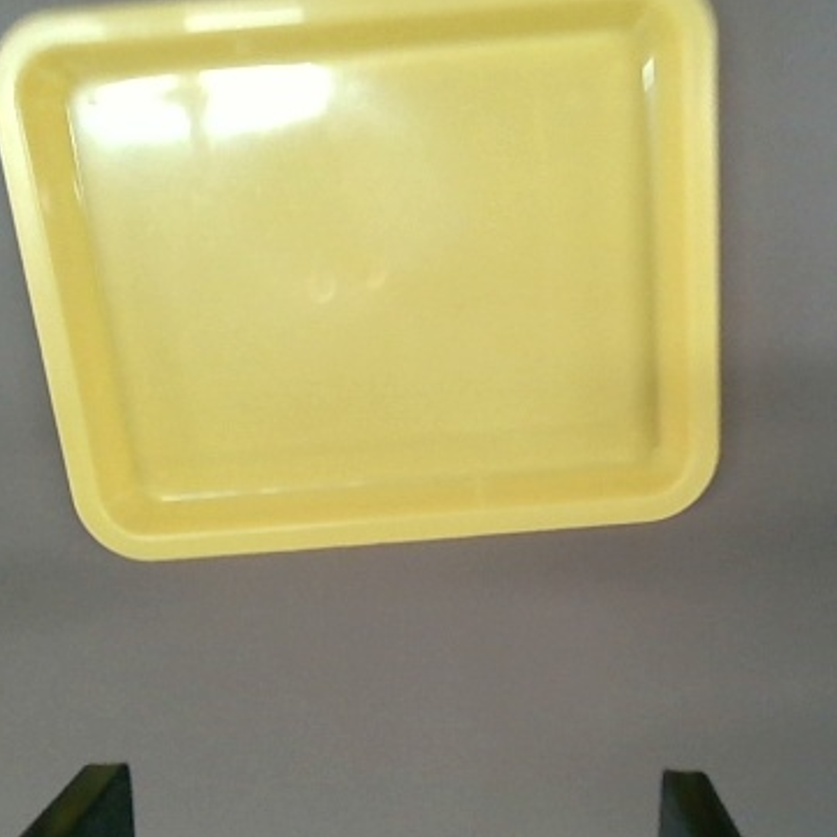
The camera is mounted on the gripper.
Q: to reach the yellow tray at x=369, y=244 do the jaws go right? True or false?
A: False
Q: How far is the yellow tray beyond where the jaws currently end, along the gripper axis?
A: Something like 0.313 meters.
Q: Up or down, in the image from the gripper's camera, to point the fingers at the yellow tray?
A: Up, as the camera sees it.
